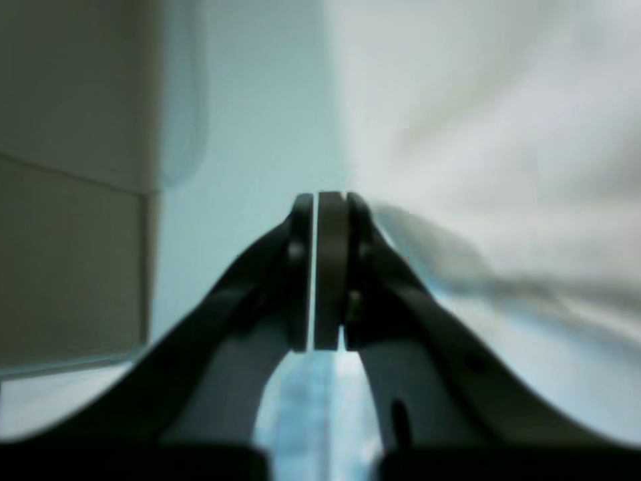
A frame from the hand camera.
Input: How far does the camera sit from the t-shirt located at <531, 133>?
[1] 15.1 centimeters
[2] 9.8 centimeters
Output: [1] 15.1 centimeters
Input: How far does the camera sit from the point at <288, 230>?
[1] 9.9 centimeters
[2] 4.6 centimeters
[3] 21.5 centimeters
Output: [1] 9.9 centimeters
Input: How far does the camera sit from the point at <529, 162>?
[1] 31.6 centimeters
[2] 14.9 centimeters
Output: [2] 14.9 centimeters
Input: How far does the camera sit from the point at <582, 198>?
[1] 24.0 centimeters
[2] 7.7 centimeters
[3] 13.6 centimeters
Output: [3] 13.6 centimeters
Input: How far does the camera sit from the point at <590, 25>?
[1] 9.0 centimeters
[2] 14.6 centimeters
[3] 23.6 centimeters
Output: [2] 14.6 centimeters
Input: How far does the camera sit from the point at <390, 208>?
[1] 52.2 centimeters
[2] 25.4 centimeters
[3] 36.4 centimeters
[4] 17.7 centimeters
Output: [4] 17.7 centimeters
